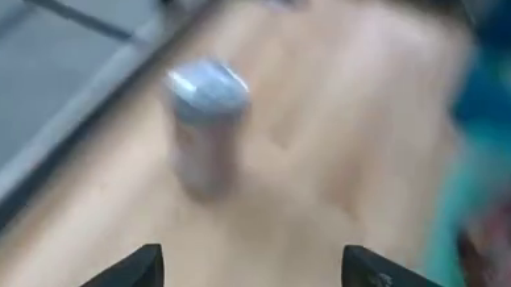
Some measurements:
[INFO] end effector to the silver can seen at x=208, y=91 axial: 24.4 centimetres
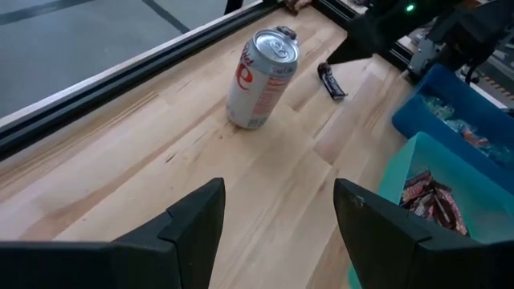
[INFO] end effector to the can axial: 19.3 centimetres
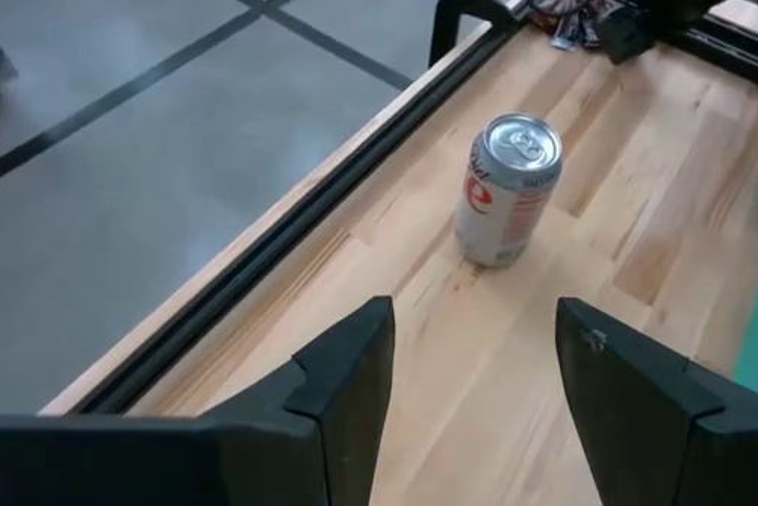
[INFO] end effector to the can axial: 22.6 centimetres
